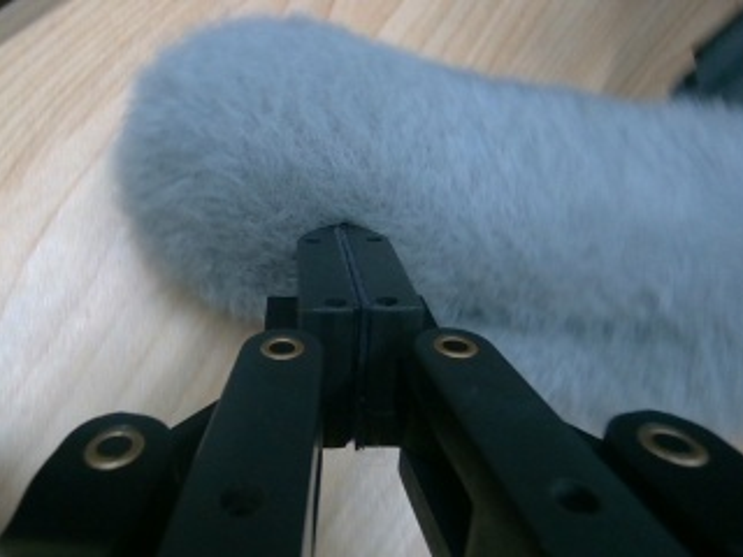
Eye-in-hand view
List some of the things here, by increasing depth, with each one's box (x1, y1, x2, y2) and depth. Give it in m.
- black plastic part: [411, 330, 687, 557], 0.056 m
- black plastic part: [158, 330, 323, 557], 0.057 m

